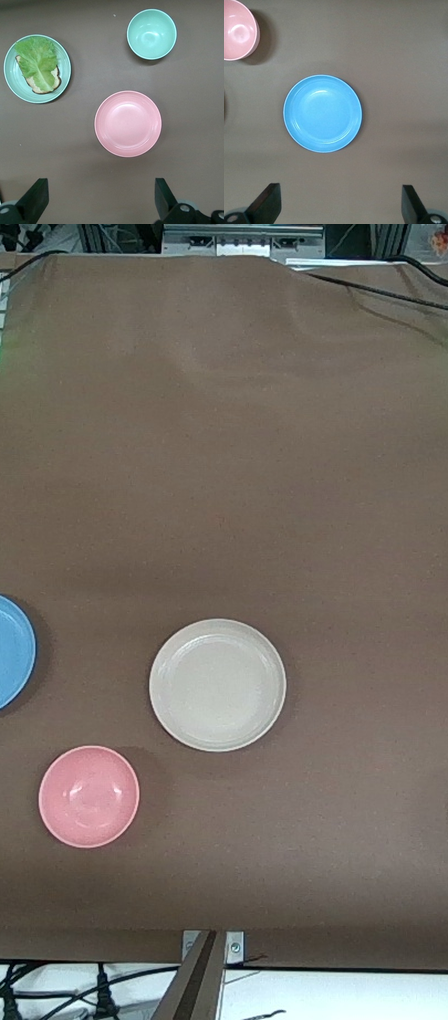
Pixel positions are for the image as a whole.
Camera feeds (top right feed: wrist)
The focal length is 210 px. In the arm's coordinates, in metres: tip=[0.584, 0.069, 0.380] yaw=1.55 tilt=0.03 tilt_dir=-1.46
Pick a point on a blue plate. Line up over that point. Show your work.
Blue plate: at (323, 114)
Spot straight below the gripper: (356, 120)
Gap right in the picture ~ -0.085 m
Gap up in the picture ~ 0.017 m
Picture right, in the arm's axes = (cos(yaw), sin(yaw)) = (cos(1.55), sin(1.55)) = (0.021, 1.000)
Picture up, in the arm's axes = (-sin(yaw), cos(yaw)) = (-1.000, 0.021)
Move = gap right * picture right + gap up * picture up = -0.085 * (0.021, 1.000) + 0.017 * (-1.000, 0.021) = (-0.019, -0.085) m
Target = tip + move = (0.584, 0.069) + (-0.019, -0.085) = (0.565, -0.016) m
Length of the move = sqrt((-0.019)**2 + (-0.085)**2) = 0.087 m
Lined up before the move (within 0.02 m)? 0.087 >= 0.02, so no
